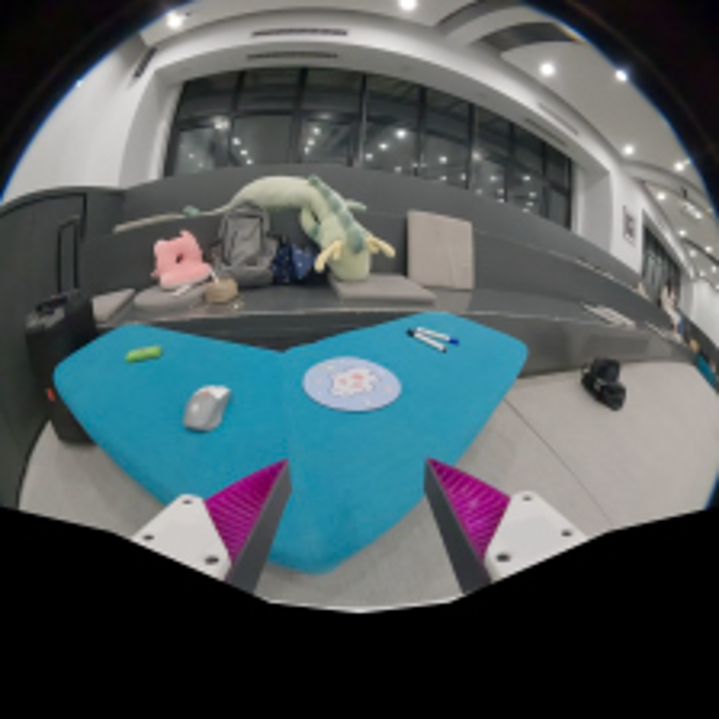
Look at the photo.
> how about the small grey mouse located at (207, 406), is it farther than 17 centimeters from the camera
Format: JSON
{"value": true}
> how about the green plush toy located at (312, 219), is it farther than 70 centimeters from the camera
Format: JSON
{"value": true}
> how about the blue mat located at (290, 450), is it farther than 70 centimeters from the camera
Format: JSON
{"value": false}
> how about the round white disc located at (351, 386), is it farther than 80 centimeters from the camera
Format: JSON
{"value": false}
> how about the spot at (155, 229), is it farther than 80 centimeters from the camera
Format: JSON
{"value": true}
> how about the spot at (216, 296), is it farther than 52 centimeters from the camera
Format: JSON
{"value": true}
